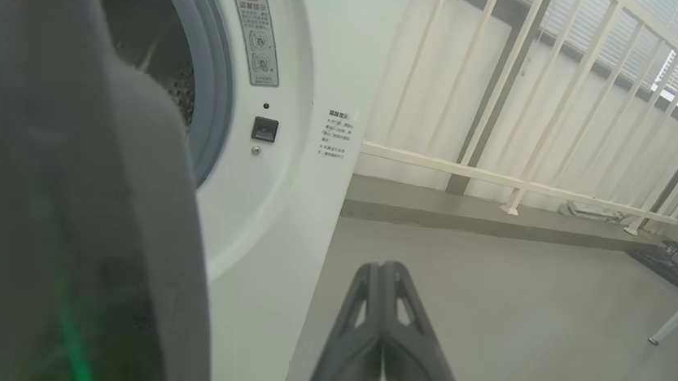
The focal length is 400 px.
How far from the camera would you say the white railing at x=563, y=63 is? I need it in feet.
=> Approximately 4.3 ft
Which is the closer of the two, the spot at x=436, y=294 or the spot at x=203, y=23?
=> The spot at x=203, y=23
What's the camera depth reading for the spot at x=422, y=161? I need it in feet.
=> Approximately 4.6 ft
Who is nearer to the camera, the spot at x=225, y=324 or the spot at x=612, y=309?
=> The spot at x=225, y=324
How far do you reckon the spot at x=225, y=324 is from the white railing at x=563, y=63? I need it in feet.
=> Approximately 4.5 ft
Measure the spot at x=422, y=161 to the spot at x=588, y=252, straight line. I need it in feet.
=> Approximately 3.0 ft
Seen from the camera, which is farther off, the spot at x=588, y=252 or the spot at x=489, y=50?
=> The spot at x=588, y=252
